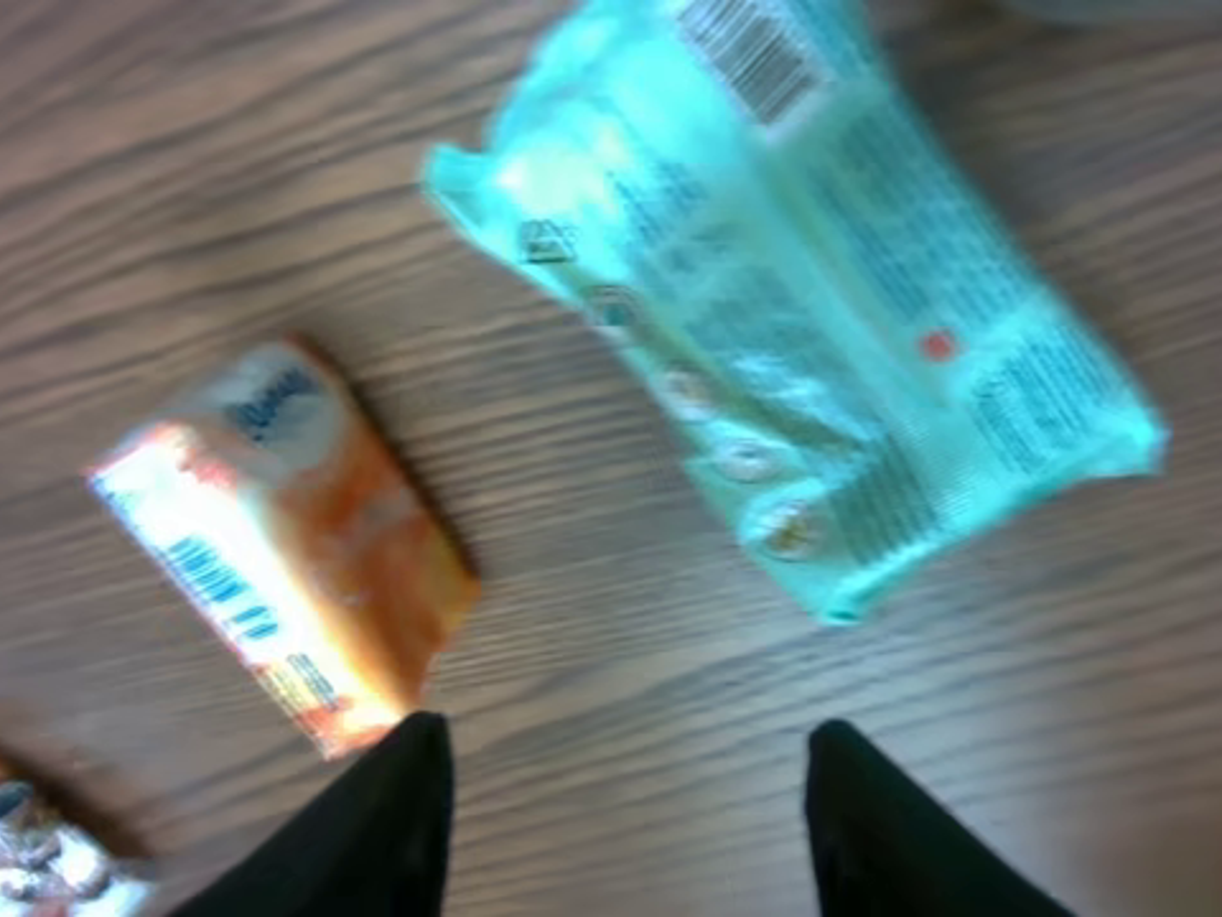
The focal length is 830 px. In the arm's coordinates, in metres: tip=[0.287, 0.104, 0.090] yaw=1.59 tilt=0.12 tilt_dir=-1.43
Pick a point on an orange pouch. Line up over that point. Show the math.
Orange pouch: pixel (255, 487)
Spot straight below the gripper: (683, 467)
Offset right in the picture ≈ -0.076 m
Offset up in the picture ≈ 0.003 m
Picture right, in the arm's axes = (cos(yaw), sin(yaw)) = (cos(1.59), sin(1.59)) = (-0.019, 1.000)
Picture up, in the arm's axes = (-sin(yaw), cos(yaw)) = (-1.000, -0.019)
Move = offset right · picture right + offset up · picture up = -0.076 · (-0.019, 1.000) + 0.003 · (-1.000, -0.019) = (-0.002, -0.076) m
New position = tip + move = (0.287, 0.104) + (-0.002, -0.076) = (0.285, 0.028) m
Distance to move = √((-0.002)² + (-0.076)²) = 0.076 m
Lined up before moving (within 0.02 m)? 0.076 ≥ 0.02, so no
